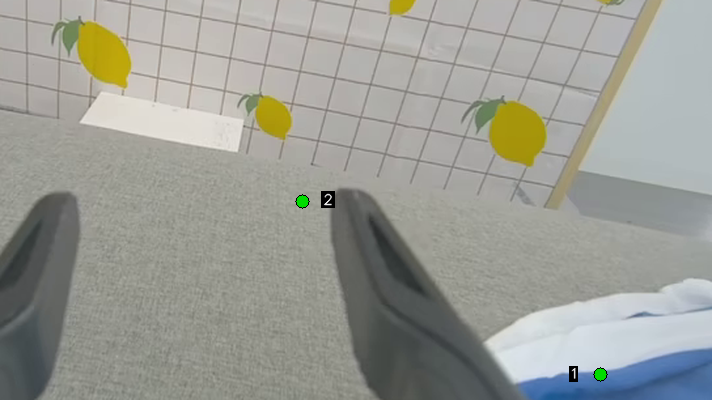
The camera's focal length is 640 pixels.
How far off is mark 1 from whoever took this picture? approximately 11.5 in
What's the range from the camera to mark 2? approximately 15.1 in
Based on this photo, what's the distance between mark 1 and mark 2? approximately 6.7 in
